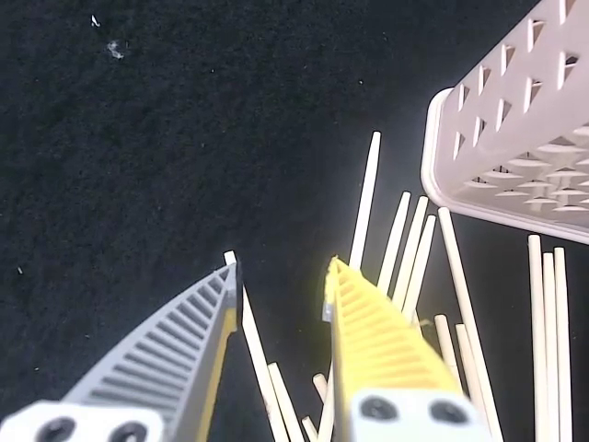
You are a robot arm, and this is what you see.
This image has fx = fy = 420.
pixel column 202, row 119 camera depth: 22.2 centimeters
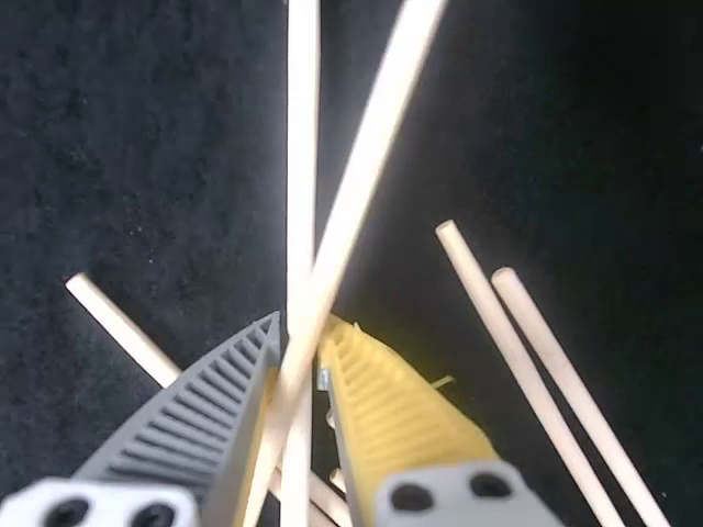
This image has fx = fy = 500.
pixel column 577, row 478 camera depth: 14.1 centimeters
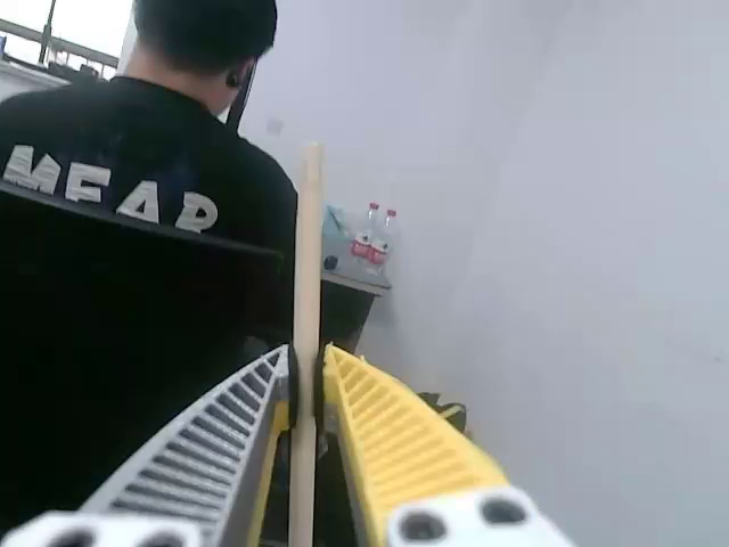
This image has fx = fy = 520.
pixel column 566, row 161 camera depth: 134.3 centimeters
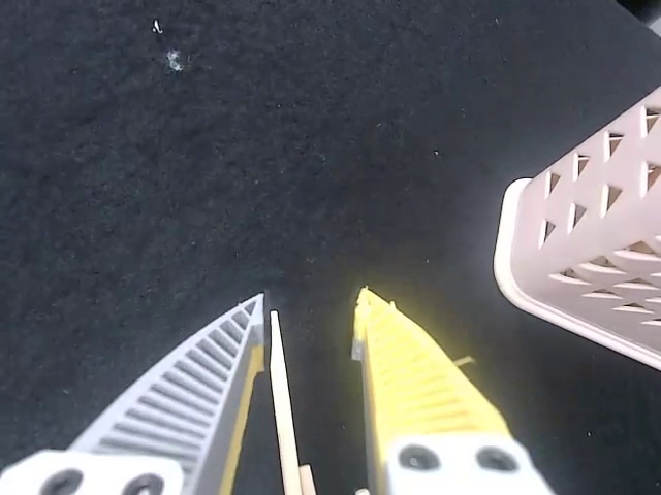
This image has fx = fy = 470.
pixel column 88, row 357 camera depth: 16.2 centimeters
